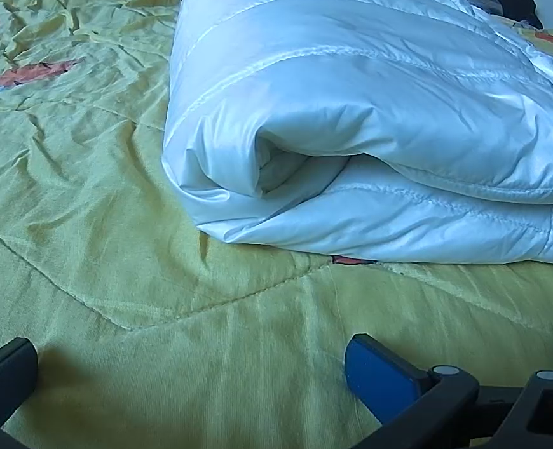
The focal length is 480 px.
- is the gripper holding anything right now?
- no, the gripper isn't holding anything.
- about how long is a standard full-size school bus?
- around 11 to 12 metres
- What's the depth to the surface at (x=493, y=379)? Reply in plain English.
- 15.4 cm, roughly.
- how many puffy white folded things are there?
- there is one puffy white folded thing.
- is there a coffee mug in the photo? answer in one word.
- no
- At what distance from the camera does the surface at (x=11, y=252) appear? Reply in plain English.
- 17.5 cm or so.
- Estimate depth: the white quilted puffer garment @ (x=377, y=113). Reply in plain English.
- Roughly 14.8 cm.
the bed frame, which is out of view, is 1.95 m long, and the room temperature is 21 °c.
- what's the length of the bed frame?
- the bed frame is 1.95 m long.
